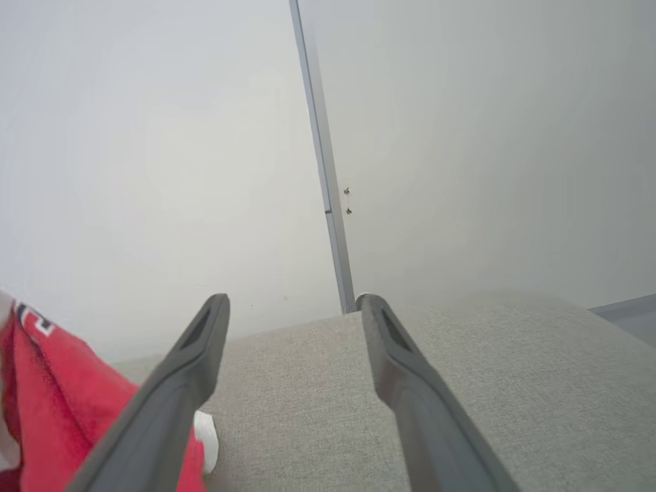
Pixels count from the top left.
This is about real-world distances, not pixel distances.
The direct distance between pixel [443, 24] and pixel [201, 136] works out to 17 inches.
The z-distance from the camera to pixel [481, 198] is 26 inches.
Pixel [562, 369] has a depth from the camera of 12 inches.
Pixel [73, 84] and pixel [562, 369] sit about 27 inches from each other.
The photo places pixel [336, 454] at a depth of 10 inches.
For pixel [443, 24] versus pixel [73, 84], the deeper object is pixel [443, 24].
